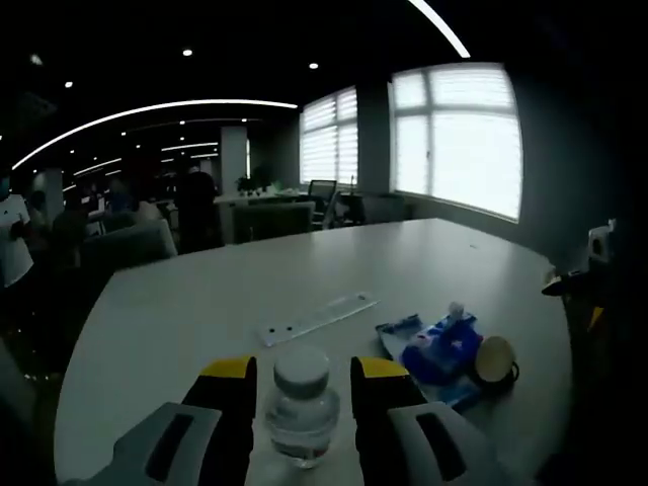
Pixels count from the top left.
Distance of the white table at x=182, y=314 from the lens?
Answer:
0.41 meters
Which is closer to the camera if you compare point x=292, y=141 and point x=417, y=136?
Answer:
point x=417, y=136
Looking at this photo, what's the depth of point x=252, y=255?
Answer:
0.71 meters
